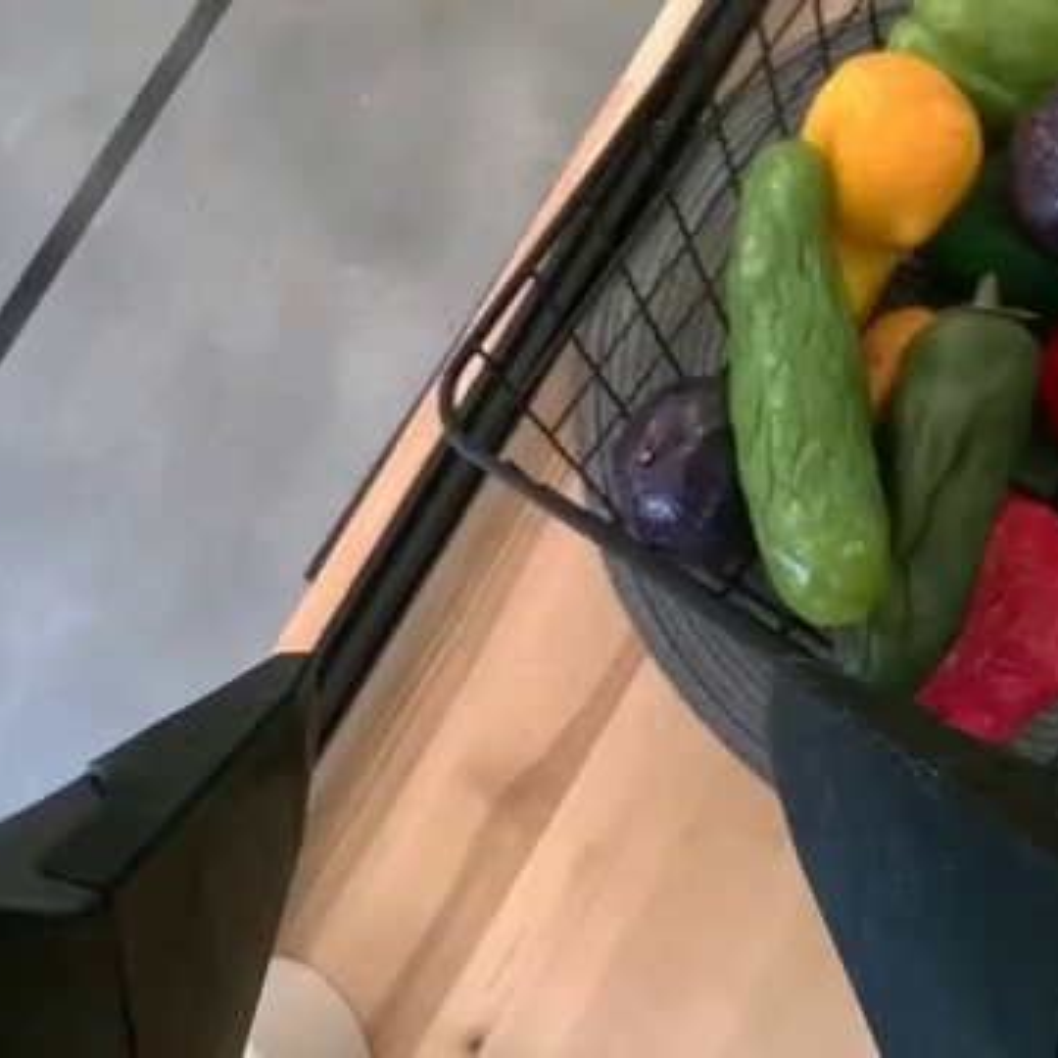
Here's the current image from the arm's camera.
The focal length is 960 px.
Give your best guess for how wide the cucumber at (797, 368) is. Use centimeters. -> My estimate is 3.9 centimeters.
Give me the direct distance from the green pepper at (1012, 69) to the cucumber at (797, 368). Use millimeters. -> It's about 138 millimeters.
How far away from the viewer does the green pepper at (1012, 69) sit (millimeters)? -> 314 millimeters, roughly.
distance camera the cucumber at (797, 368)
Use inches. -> Its depth is about 11.1 inches.
